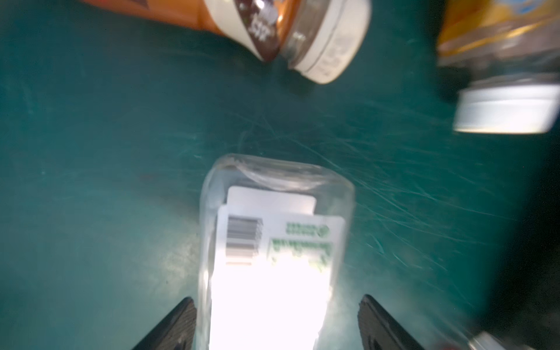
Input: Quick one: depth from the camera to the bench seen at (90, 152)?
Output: The range from the camera to the bench seen at (90, 152) is 0.104m.
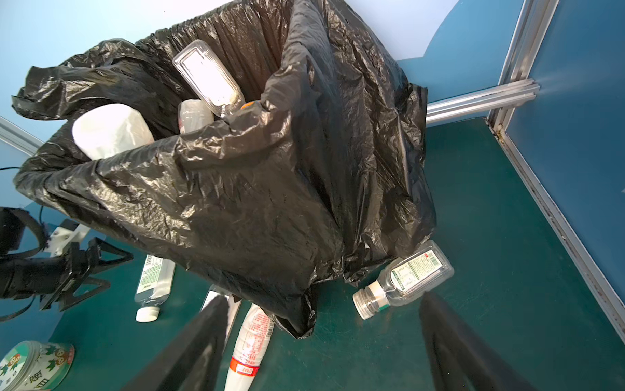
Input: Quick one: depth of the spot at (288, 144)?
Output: The range from the camera to the spot at (288, 144) is 0.167m.
